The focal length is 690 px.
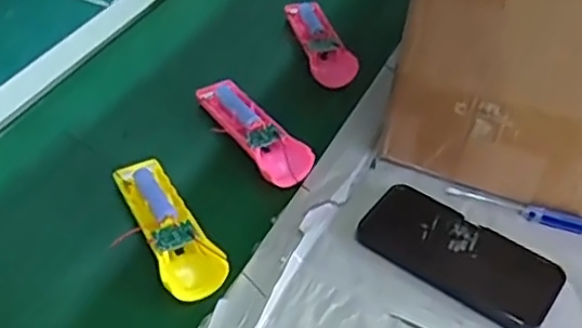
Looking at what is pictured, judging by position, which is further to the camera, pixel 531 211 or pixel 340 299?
pixel 531 211

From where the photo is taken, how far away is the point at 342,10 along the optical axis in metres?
1.114

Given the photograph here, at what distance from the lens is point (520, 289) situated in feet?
1.820

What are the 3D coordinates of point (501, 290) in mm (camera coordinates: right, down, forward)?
(168, 101, 554)

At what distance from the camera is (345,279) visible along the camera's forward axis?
55.8 centimetres

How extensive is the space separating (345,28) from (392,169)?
54.7cm

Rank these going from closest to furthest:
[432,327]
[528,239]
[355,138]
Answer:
[432,327]
[528,239]
[355,138]

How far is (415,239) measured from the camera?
59.4cm

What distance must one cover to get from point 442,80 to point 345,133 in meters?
0.115

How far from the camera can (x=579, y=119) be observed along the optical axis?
0.523 m

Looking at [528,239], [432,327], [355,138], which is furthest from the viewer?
[355,138]

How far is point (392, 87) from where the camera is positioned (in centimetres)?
61.9

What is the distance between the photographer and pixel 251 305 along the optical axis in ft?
1.697

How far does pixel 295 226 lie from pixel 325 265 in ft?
0.157

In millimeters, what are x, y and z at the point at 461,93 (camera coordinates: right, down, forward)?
(139, -58, 570)

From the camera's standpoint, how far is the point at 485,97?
56.0 centimetres

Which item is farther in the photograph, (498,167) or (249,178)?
(249,178)

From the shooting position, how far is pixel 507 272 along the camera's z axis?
0.567m

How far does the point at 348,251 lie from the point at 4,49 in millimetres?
461

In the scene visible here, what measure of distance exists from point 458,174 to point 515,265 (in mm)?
104

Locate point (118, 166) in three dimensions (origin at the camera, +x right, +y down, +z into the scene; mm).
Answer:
(-162, 2, 650)

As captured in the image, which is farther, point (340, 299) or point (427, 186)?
point (427, 186)

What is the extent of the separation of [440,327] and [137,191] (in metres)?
0.278
